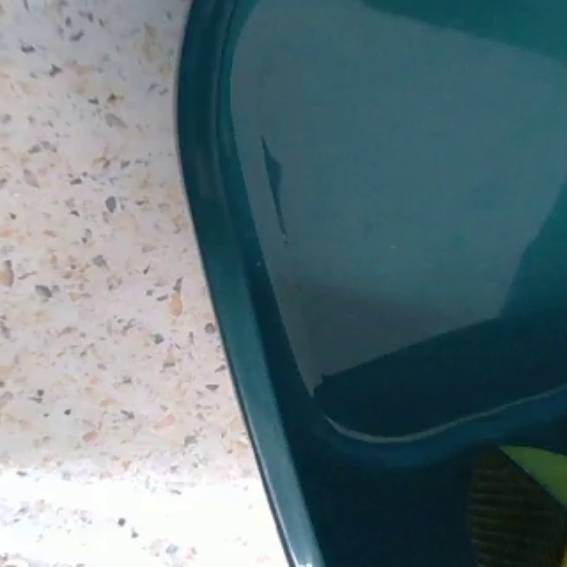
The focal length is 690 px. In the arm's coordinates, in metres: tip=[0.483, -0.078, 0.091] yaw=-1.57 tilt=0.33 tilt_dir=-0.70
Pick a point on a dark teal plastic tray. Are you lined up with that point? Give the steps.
Dark teal plastic tray: pixel (481, 112)
Spot straight below the gripper: (161, 298)
Error right in the picture ~ 0.078 m
Error up in the picture ~ 0.044 m
Picture right, in the arm's axes = (cos(yaw), sin(yaw)) = (cos(-1.57), sin(-1.57)) = (0.001, -1.000)
Picture up, in the arm's axes = (-sin(yaw), cos(yaw)) = (1.000, 0.001)
Move = error right * picture right + error up * picture up = 0.078 * (0.001, -1.000) + 0.044 * (1.000, 0.001) = (0.044, -0.078) m
Target = tip + move = (0.483, -0.078) + (0.044, -0.078) = (0.527, -0.156) m
Length of the move = sqrt(0.044**2 + (-0.078)**2) = 0.090 m
Lined up (within 0.02 m)? 0.090 >= 0.02, so no
